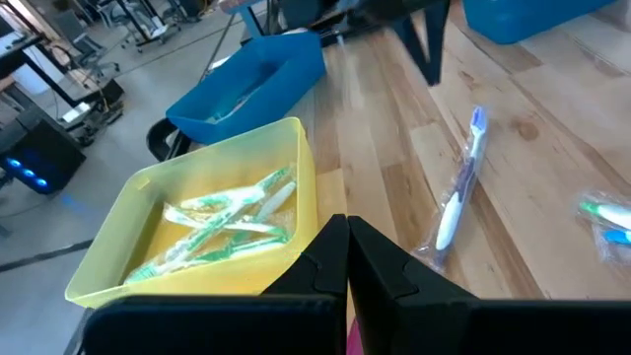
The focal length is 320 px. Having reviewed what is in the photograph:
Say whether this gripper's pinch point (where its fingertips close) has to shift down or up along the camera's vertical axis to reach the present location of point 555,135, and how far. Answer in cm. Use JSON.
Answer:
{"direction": "up", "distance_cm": 6.2}

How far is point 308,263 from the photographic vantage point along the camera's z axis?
0.072 m

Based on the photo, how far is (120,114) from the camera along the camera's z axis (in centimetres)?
367.5

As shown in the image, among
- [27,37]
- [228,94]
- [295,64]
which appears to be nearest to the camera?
[295,64]

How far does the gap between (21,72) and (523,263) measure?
4917 millimetres

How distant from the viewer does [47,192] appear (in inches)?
112.27

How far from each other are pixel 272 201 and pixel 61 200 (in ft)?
10.287

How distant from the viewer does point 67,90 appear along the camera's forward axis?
3885 millimetres

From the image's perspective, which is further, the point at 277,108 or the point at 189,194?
the point at 277,108

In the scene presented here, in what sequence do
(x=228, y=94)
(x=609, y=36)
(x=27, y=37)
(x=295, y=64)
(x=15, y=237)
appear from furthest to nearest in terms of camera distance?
(x=27, y=37) → (x=15, y=237) → (x=228, y=94) → (x=295, y=64) → (x=609, y=36)

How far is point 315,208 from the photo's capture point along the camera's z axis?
0.347 metres

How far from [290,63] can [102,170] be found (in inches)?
116.75

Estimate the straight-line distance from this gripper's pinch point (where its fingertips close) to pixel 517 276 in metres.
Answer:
0.192

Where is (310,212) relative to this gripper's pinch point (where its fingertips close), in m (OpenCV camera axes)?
(-0.018, 0.013, 0.210)

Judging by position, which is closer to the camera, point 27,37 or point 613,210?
point 613,210

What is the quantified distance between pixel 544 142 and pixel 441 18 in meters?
0.174

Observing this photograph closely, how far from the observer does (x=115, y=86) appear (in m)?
4.011

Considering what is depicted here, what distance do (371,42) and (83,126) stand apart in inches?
154.37

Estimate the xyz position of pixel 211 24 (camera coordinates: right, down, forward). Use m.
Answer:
(-1.667, -2.455, 4.988)

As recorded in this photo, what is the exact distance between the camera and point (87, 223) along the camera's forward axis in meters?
2.266

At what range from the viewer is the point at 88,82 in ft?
13.394

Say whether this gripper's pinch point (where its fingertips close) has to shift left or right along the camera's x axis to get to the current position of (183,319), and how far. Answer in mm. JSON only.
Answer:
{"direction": "left", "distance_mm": 25}

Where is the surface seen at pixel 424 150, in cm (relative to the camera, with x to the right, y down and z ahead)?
(12.0, -3.3, 35.8)

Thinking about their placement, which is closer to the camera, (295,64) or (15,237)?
(295,64)

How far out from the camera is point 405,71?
485mm

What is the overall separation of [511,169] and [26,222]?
11.611ft

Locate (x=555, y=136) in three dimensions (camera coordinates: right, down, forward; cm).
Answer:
(22.9, -4.2, 30.4)
